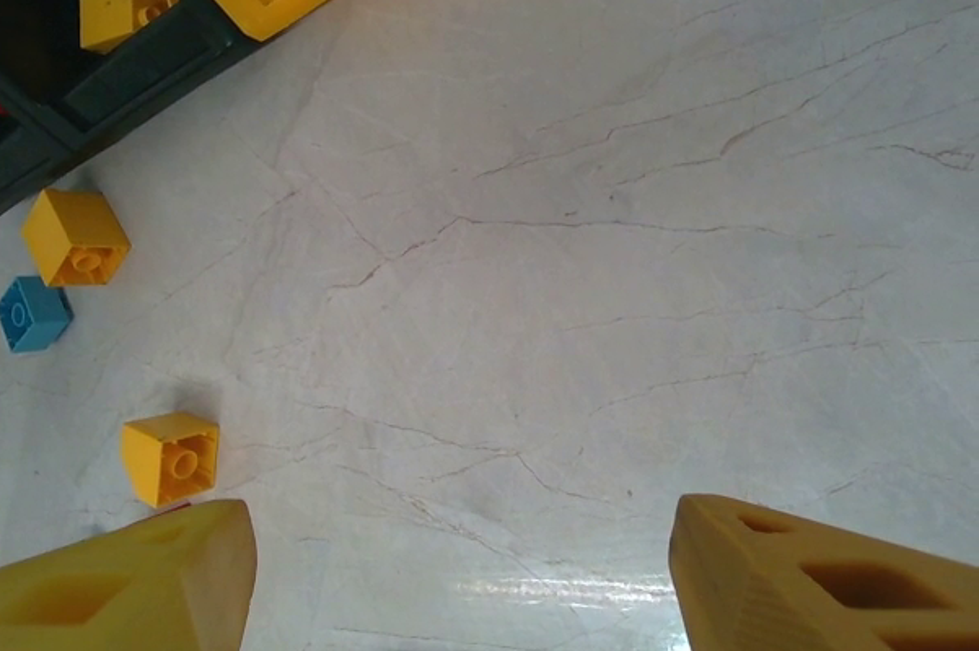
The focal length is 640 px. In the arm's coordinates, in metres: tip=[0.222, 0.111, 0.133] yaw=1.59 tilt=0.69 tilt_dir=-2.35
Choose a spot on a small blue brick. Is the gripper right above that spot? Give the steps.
Small blue brick: pixel (36, 311)
Spot straight below the gripper: (655, 406)
Gap right in the picture ≈ -0.325 m
Gap up in the picture ≈ 0.030 m
Picture right, in the arm's axes = (cos(yaw), sin(yaw)) = (cos(1.59), sin(1.59)) = (-0.019, 1.000)
Picture up, in the arm's axes = (-sin(yaw), cos(yaw)) = (-1.000, -0.019)
Move = gap right * picture right + gap up * picture up = -0.325 * (-0.019, 1.000) + 0.030 * (-1.000, -0.019) = (-0.024, -0.326) m
Target = tip + move = (0.222, 0.111) + (-0.024, -0.326) = (0.198, -0.215) m
Distance to move = sqrt((-0.024)^2 + (-0.326)^2) = 0.327 m
Lined up (within 0.02 m)? 0.327 >= 0.02, so no
